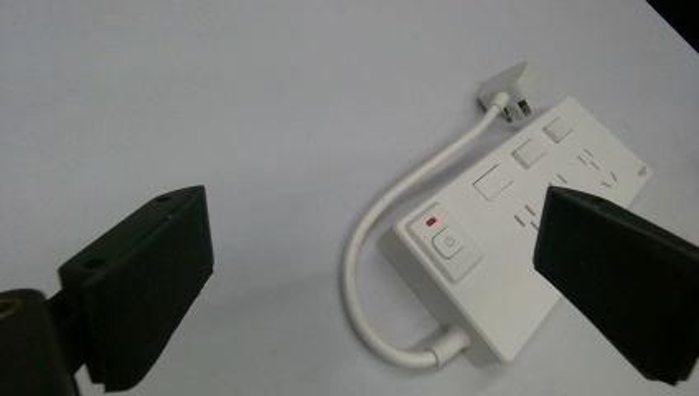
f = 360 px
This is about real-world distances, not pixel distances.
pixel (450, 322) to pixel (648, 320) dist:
12.2 centimeters
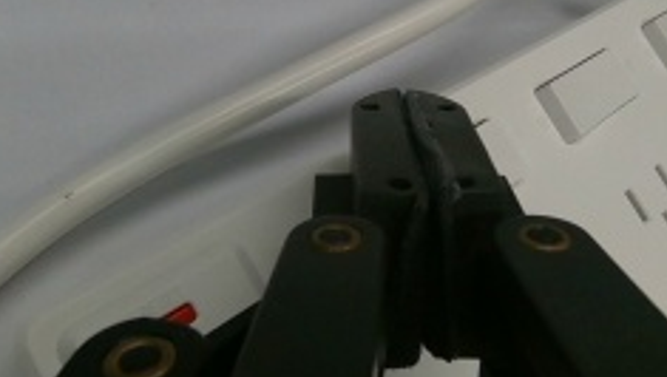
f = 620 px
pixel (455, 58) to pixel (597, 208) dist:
5.4 centimeters
